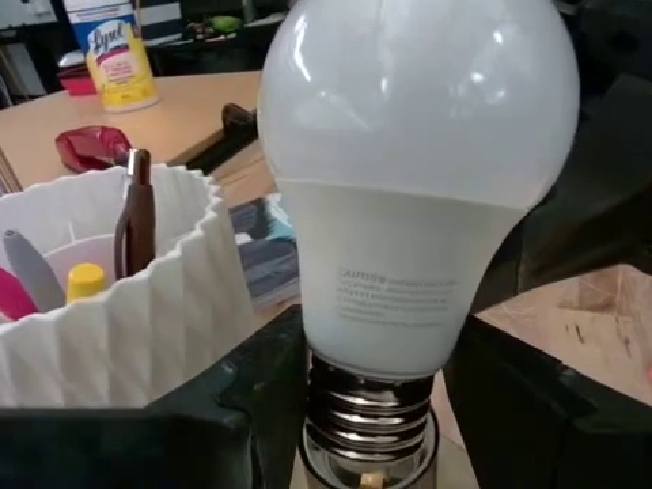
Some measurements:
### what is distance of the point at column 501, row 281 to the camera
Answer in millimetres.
108 mm.

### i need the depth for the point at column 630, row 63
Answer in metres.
0.106 m.

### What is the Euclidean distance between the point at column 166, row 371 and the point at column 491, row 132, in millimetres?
116 mm.

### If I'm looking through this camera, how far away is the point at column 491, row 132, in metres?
0.064 m.

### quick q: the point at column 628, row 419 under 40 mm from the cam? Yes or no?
No.

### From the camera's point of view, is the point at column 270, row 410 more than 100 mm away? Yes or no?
No.

